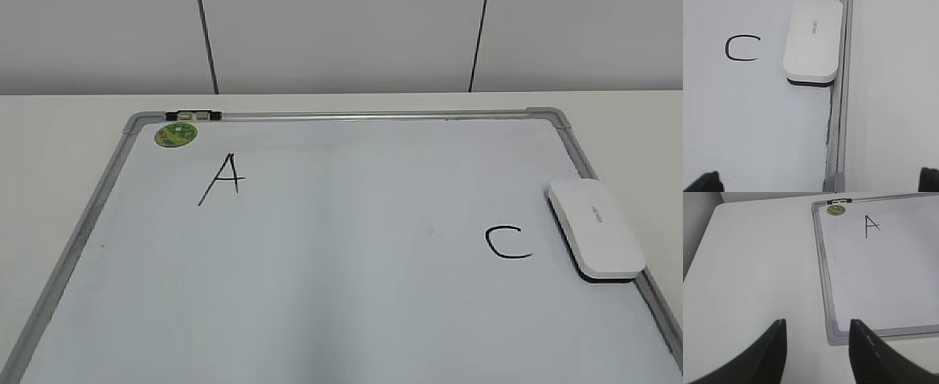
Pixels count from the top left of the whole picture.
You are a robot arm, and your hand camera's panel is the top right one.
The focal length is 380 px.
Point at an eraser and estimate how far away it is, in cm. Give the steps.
Location: (815, 40)
Opposite edges: (787, 36), (839, 41)
Span in the image = √((839 - 787)² + (41 - 36)²) = 52 px
Real span ≈ 6.1 cm
Depth = focal length · real span / span in the image = 380 · 6.1 / 52 = 44.6 cm
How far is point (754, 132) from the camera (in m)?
0.386
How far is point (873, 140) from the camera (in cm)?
39.0
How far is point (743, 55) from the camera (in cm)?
45.2
